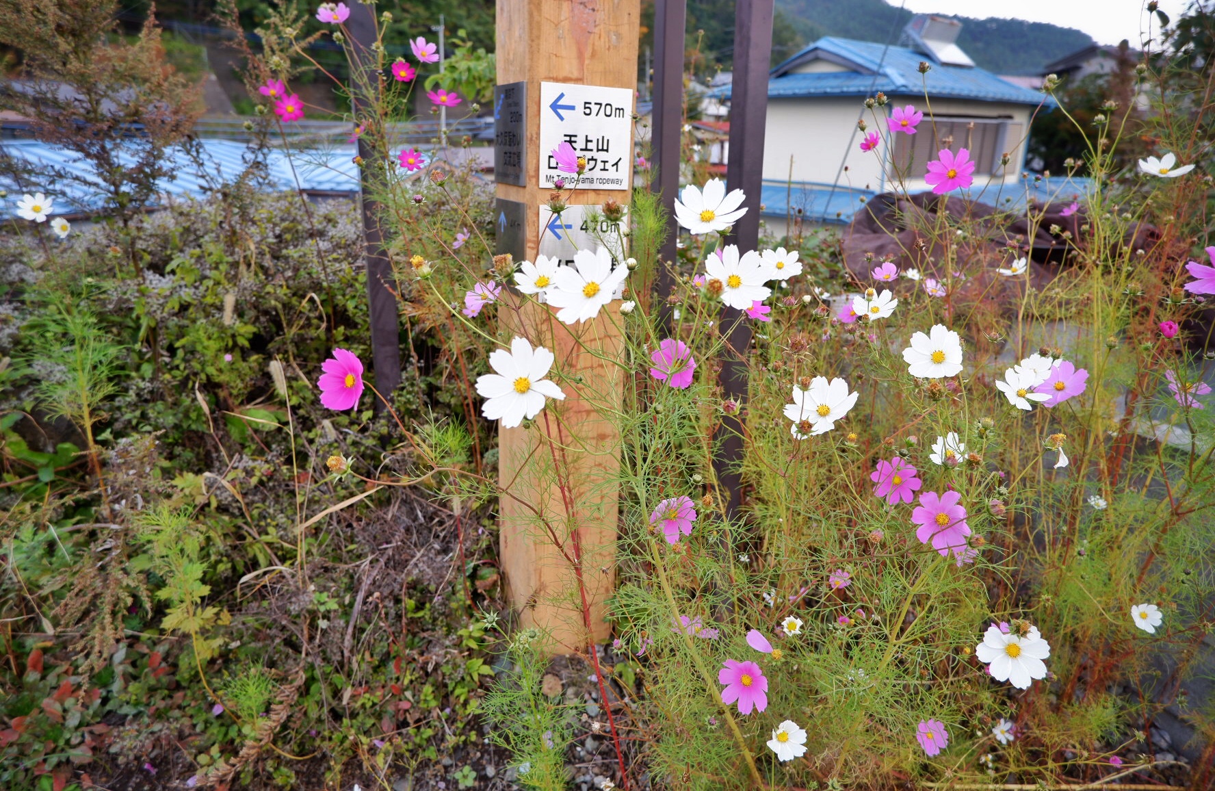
Can I get the width of the white cosmos flower seen at <516, 383> in centimeters? Number only. 8.4
what depth is the white cosmos flower seen at <516, 383> at
Measure in centimeters. Number only. 79.9
